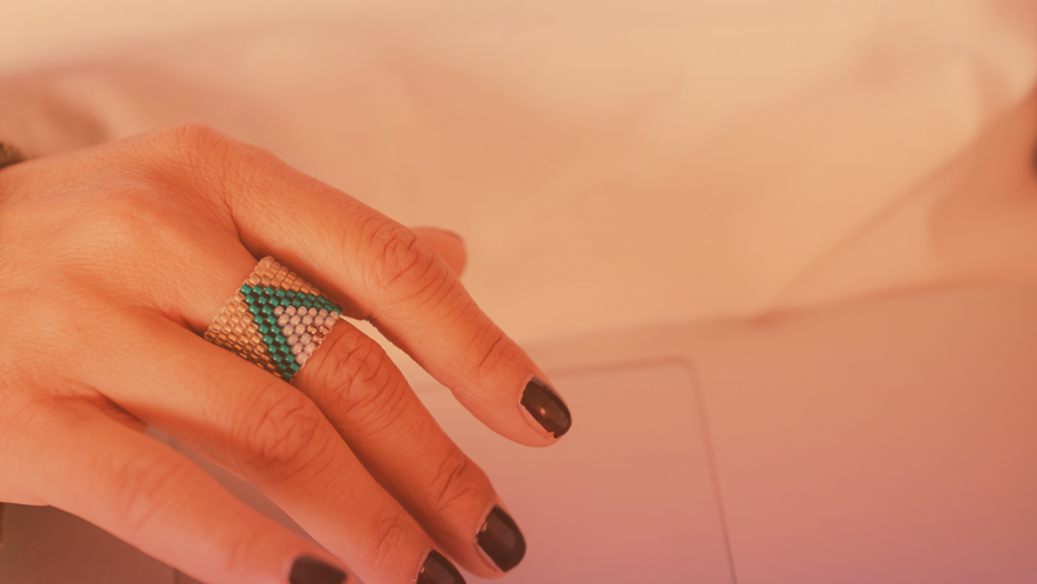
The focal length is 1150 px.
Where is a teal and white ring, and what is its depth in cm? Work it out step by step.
Position in the image: (274, 320)
Opposite edges: (203, 335), (339, 309)
Span in pixels = √((339 − 203)² + (335 − 309)²) = 138 px
Actual span ≈ 2.5 cm
Depth = focal length × actual span ÷ span in pixels = 1150 × 2.5 ÷ 138 = 20.8 cm
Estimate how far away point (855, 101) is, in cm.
24.8
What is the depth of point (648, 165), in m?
0.25
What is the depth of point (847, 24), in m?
0.24
